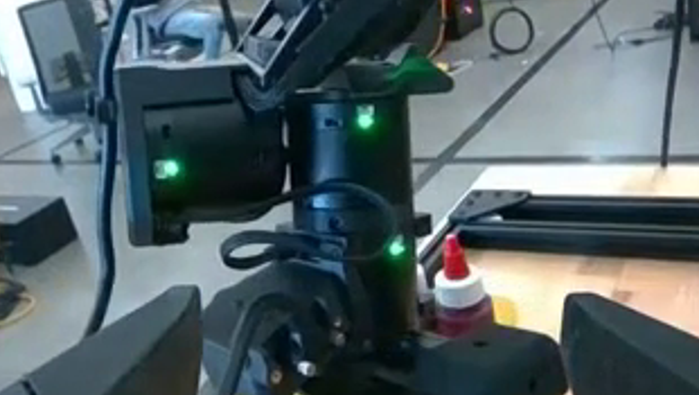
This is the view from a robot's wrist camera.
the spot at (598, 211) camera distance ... 25.2 in.
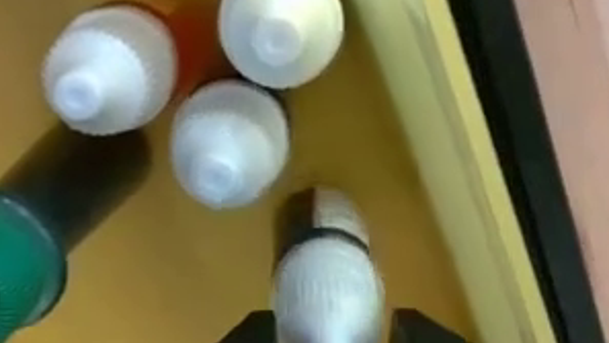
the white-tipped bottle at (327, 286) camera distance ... 4.0 in.
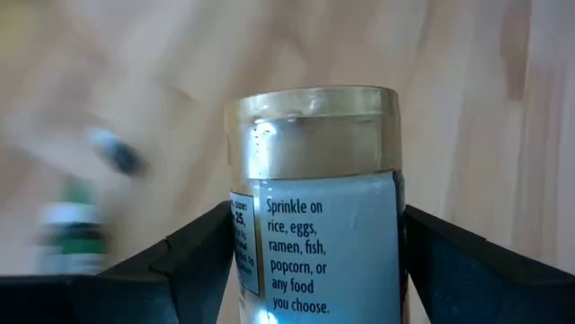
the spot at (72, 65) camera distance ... 11.4 in.
